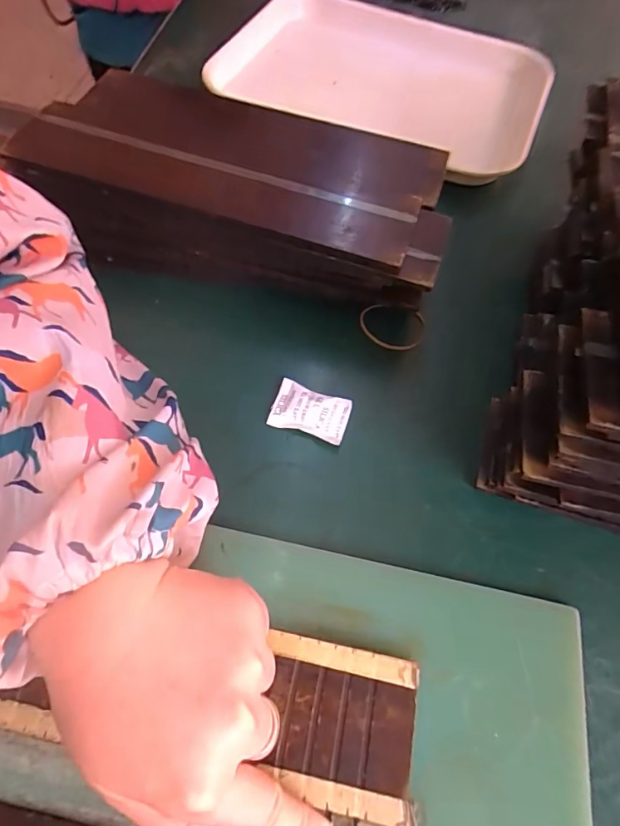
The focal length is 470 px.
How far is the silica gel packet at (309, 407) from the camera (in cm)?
29.6
